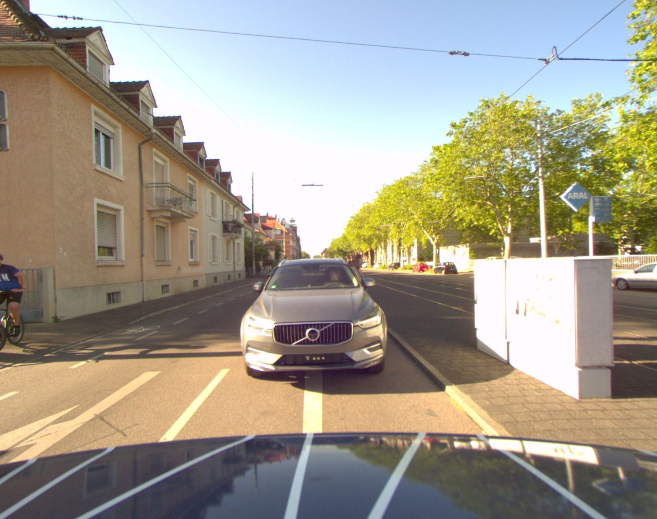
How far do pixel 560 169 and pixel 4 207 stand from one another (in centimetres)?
3670

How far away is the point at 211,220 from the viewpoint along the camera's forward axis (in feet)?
76.2

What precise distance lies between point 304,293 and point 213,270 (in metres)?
18.8

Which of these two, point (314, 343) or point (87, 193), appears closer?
point (314, 343)

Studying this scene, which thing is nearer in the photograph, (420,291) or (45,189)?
(45,189)

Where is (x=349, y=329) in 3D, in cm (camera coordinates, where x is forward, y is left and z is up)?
(392, -23, -82)

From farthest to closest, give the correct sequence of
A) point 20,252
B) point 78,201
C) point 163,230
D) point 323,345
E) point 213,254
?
1. point 213,254
2. point 163,230
3. point 78,201
4. point 20,252
5. point 323,345

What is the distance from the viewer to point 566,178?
26.2 m

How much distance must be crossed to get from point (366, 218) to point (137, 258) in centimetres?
6735

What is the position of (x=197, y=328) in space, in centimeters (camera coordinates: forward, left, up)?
(902, 369, -193)

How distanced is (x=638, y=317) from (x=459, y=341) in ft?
18.7

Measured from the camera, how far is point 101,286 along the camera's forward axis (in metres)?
10.9

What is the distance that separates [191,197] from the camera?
16.6m

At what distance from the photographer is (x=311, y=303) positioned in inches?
188

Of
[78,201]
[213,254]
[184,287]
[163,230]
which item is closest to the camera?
[78,201]

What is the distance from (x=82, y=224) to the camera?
1010cm

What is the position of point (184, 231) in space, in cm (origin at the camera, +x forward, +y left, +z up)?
(1826, 821, 159)

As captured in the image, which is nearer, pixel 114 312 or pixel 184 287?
pixel 114 312

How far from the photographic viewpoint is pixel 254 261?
38.3 m

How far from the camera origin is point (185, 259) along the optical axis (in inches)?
720

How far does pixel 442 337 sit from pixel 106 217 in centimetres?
1181

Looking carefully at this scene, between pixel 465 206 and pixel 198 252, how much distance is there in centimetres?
2666

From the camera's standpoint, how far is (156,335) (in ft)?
26.8
